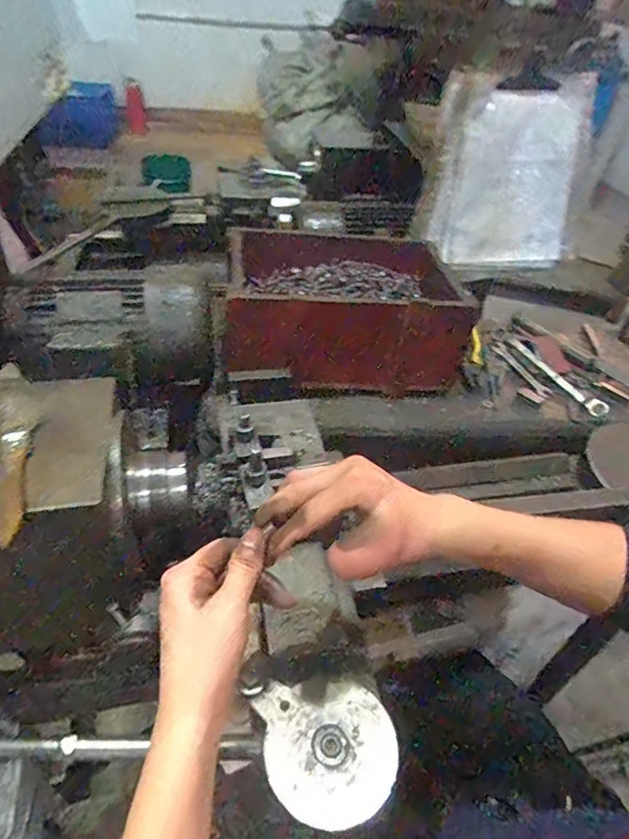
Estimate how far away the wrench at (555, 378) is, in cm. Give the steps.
Opposite edges: (507, 340), (608, 414)
Real size across the line of sight ≈ 21.1 cm
Apparent size = sqrt((608 - 507)^2 + (414 - 340)^2) = 125 px
Focal length ≈ 510 px
Distance = focal length * real size / apparent size = 510 * 21.1 / 125 = 86.1 cm
